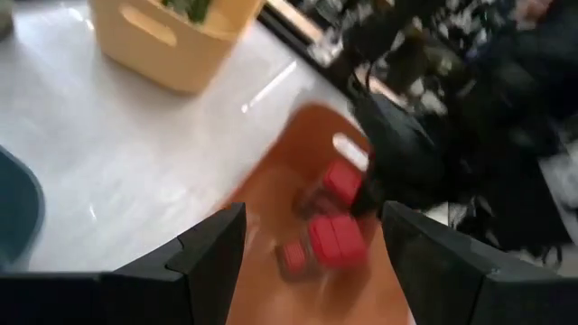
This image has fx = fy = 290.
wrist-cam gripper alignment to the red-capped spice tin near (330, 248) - Right 28 millimeters, then down 123 millimeters.
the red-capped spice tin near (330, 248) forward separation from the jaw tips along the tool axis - 150 millimeters.
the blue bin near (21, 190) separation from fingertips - 176 millimeters.
